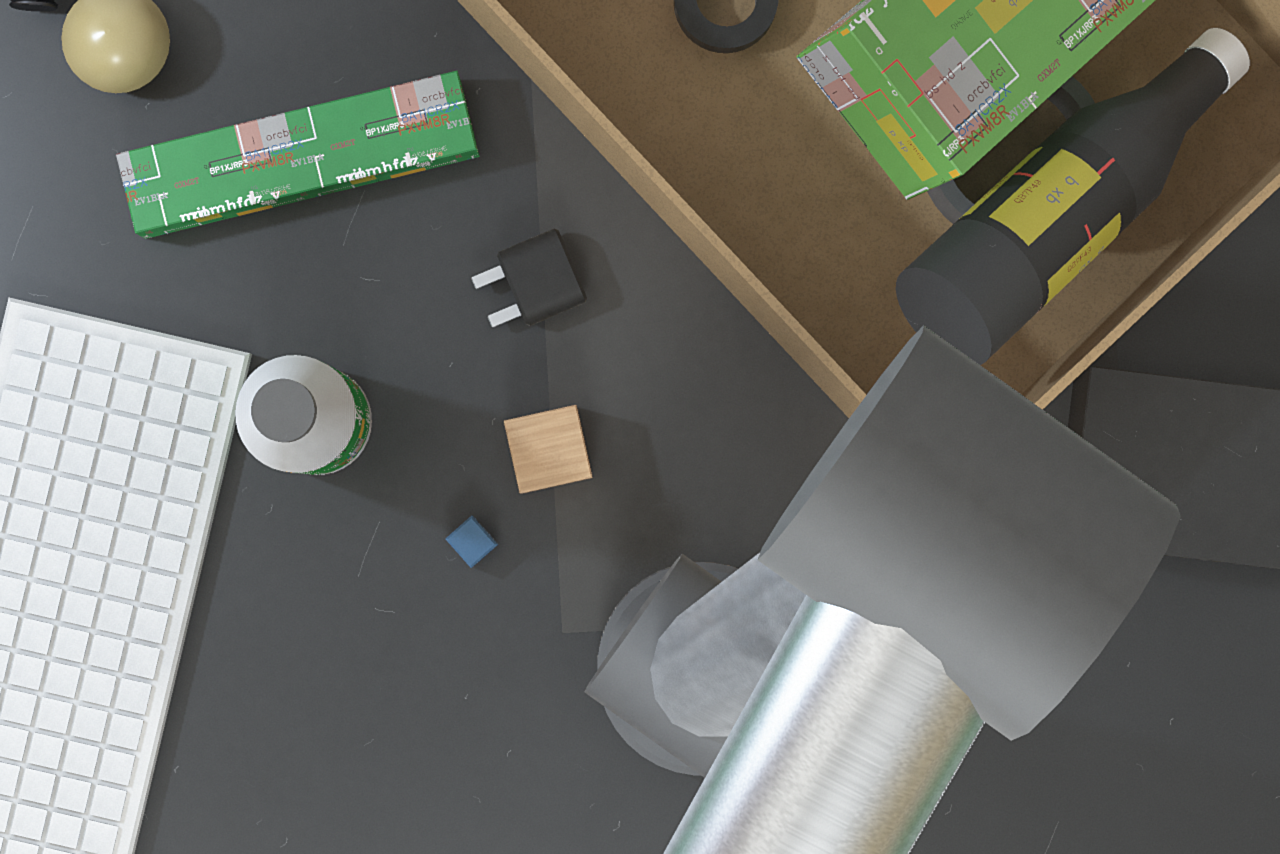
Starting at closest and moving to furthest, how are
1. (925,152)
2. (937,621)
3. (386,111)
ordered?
(937,621) < (925,152) < (386,111)

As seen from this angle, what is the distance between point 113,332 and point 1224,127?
1.962ft

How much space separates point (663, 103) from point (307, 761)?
396 mm

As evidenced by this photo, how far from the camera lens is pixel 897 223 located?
5.292ft

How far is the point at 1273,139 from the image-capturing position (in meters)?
1.617

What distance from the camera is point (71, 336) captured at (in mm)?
1593

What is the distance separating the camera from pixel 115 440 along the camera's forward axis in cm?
159.1

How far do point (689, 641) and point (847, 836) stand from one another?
0.430 meters

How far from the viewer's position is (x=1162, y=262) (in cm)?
160.9

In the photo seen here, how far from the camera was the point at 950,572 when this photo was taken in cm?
85.2

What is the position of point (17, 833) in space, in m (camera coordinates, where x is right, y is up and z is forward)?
(-0.325, -0.212, 1.586)

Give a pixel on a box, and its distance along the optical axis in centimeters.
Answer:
[297, 155], 157.8 centimeters

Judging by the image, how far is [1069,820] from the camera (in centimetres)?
160.9

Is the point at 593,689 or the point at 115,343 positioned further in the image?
the point at 115,343

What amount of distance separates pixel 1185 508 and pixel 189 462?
1.697 feet

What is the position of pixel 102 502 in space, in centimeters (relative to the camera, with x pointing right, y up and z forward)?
(-28.1, -4.0, 159.1)

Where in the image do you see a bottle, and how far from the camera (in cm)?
[303,416], 143.4 cm

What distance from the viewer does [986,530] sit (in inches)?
33.46

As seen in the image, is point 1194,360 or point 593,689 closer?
point 593,689
